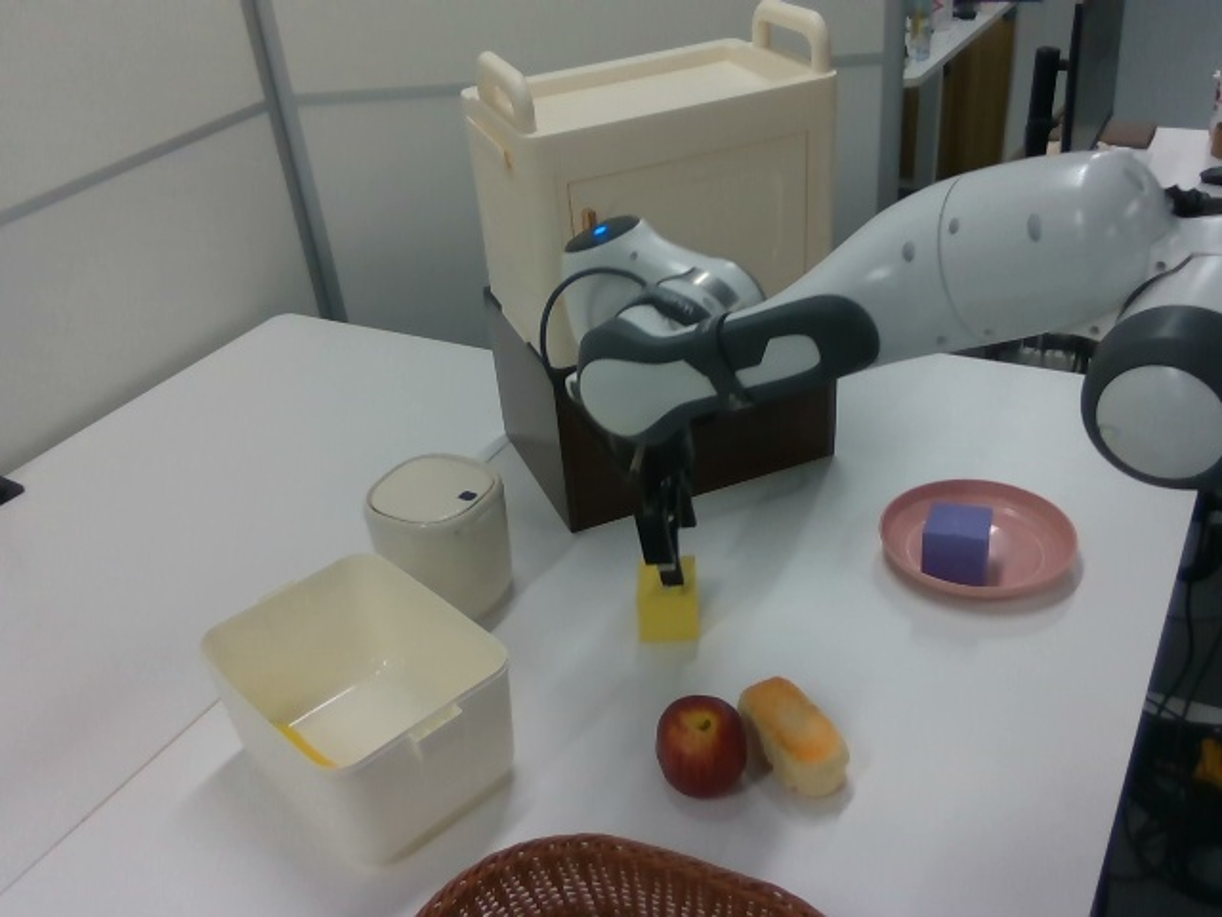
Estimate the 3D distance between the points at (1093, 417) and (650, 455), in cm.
45.6
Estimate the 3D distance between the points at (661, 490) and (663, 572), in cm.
8.3
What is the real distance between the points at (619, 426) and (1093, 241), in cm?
36.2
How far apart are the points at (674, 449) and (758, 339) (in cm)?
27.4
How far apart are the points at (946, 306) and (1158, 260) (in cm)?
12.2
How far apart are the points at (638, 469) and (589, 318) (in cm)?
15.8
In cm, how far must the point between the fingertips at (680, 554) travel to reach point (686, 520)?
4.5
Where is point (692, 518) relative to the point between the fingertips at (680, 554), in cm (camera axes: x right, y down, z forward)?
1.3, -3.4, 2.8
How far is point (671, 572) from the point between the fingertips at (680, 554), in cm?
6.1
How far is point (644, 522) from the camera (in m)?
1.04
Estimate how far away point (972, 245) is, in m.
0.70
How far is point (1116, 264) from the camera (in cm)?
66.0
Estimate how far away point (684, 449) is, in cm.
105.2
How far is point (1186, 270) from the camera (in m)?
0.66
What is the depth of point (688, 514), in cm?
117.2
